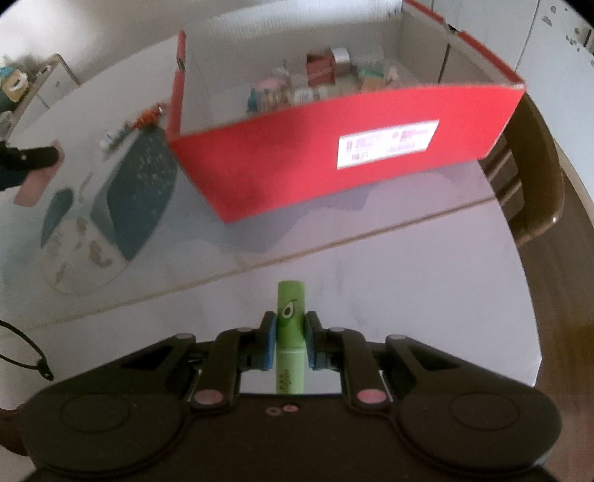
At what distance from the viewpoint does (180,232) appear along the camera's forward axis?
0.736 ft

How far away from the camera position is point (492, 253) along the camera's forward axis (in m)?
0.20

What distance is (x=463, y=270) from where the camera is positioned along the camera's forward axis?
0.20m

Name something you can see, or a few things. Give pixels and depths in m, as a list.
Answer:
- wooden chair (531, 185): 0.241 m
- red cardboard box (334, 159): 0.176 m
- green tube (290, 326): 0.123 m
- white table (408, 281): 0.197 m

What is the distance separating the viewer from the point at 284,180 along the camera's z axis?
0.609ft

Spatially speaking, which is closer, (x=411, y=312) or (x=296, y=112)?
(x=296, y=112)

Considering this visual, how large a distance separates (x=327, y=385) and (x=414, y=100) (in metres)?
0.19

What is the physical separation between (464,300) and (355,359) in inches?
6.36

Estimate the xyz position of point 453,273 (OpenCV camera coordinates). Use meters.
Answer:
(0.123, 0.012, 0.197)

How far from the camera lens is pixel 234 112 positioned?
0.859 feet

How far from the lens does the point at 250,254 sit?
0.21 m

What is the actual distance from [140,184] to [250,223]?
140 millimetres

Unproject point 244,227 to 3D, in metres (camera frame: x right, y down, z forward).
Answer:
(-0.046, -0.025, 0.222)

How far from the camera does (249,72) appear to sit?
262mm

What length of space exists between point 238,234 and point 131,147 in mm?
205

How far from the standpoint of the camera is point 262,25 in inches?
8.27

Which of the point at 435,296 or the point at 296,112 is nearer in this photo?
the point at 296,112
